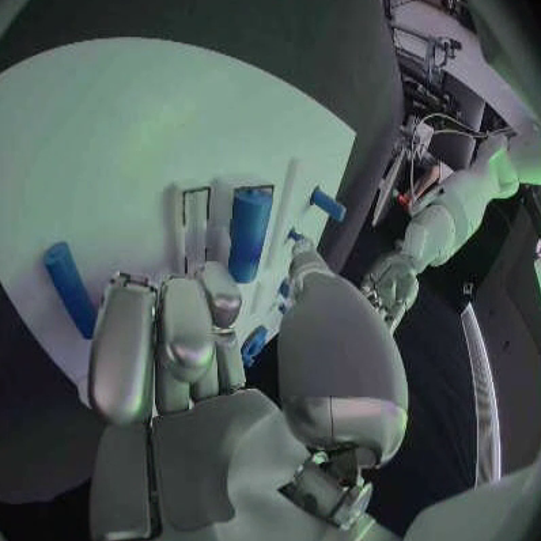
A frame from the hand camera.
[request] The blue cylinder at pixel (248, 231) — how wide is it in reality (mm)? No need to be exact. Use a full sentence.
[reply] Edge to edge, the blue cylinder at pixel (248, 231) spans 26mm.
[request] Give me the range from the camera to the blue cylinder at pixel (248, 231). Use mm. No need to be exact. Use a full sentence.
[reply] Along the camera's viewing axis, the blue cylinder at pixel (248, 231) is 127mm out.
